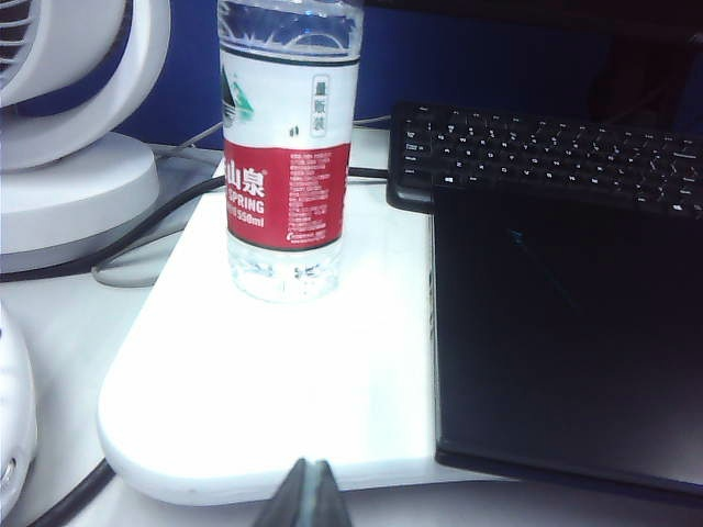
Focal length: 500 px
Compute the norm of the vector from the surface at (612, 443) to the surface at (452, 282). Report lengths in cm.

~10.5 cm

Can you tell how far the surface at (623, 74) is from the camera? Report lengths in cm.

~48.6 cm

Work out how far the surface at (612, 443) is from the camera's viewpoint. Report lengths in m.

~0.184 m

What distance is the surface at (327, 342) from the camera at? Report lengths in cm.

~23.9 cm

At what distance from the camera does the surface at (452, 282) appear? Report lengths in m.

~0.261 m

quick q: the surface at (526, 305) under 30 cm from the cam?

yes

